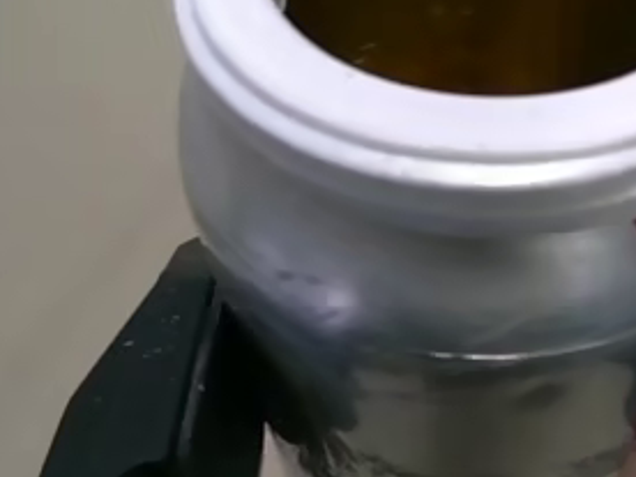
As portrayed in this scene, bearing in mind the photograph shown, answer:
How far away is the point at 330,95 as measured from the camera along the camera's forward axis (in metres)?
0.066

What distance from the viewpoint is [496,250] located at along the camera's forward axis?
68 millimetres

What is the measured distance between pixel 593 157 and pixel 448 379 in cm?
2.4

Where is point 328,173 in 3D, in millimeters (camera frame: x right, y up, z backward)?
(1, 5, -66)

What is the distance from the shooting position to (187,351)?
9.1cm

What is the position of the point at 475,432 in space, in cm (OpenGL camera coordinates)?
(1.5, -1.8, -8.3)

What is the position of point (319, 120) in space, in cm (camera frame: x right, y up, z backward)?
(0.0, 0.8, -6.6)

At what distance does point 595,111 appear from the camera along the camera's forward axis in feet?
0.207

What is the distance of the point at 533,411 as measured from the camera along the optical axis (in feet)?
0.262

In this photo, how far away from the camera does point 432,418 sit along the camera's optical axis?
0.269 feet

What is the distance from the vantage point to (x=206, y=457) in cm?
8.8

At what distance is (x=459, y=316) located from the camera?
0.072 metres

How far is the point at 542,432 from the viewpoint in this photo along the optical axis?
0.272 ft
